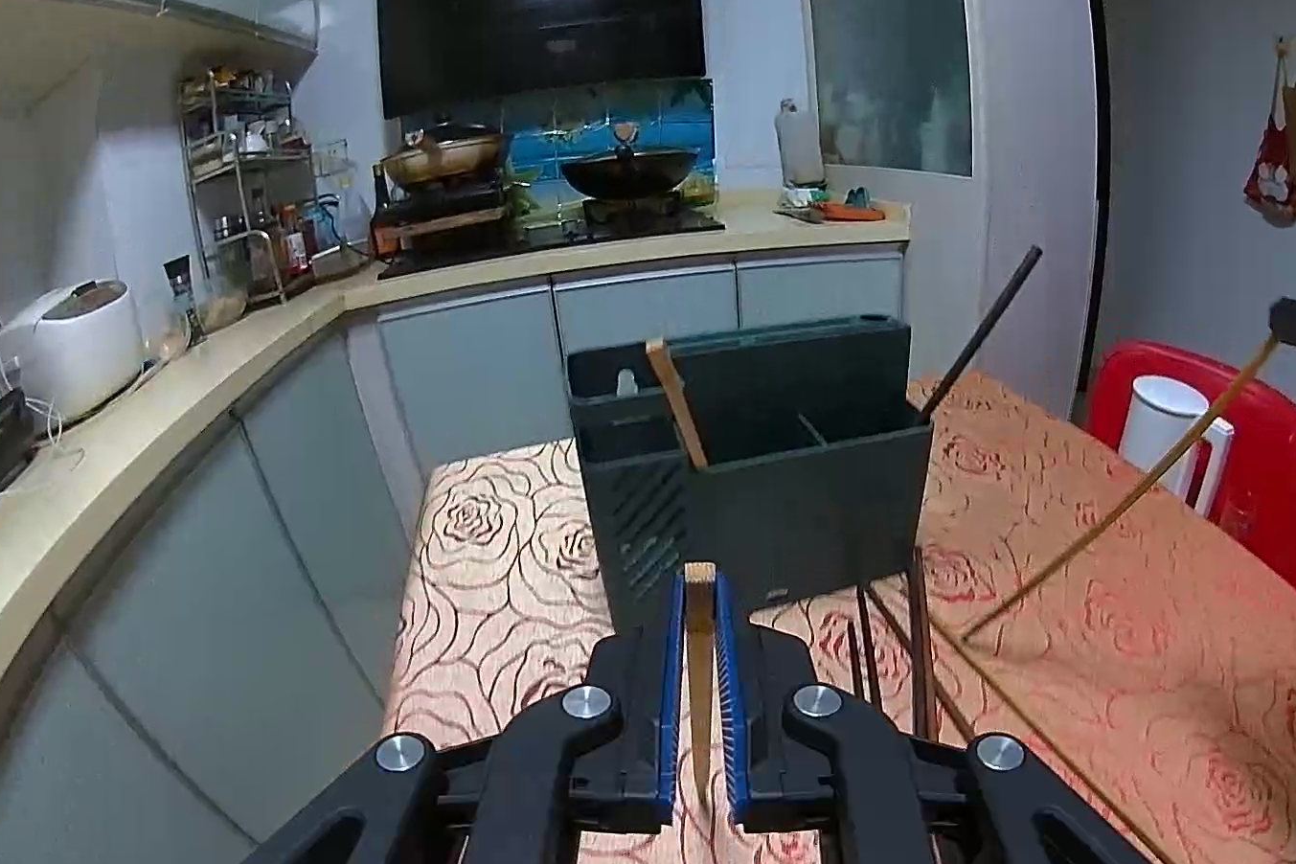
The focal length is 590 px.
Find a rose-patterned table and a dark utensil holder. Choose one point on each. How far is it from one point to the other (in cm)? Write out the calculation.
Rose-patterned table: pixel (1171, 671), depth ≈ 26.3 cm
Dark utensil holder: pixel (769, 499), depth ≈ 33.0 cm
Gap across the image ≈ 28.8 cm
Depth gap = 33.0 − 26.3 = 6.7 cm
Distance = √(gap across the image² + depth gap²) = √(28.8² + 6.7²) = 29.6 cm
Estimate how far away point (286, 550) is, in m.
0.729
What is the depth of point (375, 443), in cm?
116.7
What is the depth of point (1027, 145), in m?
0.845
